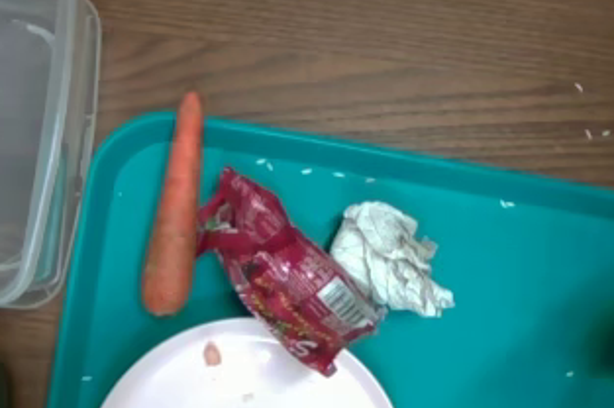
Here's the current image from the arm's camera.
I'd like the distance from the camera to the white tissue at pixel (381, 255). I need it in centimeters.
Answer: Close to 36.4 cm.
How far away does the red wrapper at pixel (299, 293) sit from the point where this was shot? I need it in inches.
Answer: About 14.6 in.
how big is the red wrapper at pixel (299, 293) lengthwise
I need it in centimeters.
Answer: Probably 11.5 cm.
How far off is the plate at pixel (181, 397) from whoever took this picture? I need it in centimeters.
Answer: 37.5 cm from the camera.
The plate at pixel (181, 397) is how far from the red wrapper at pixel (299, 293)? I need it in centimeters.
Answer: Approximately 9.3 cm.
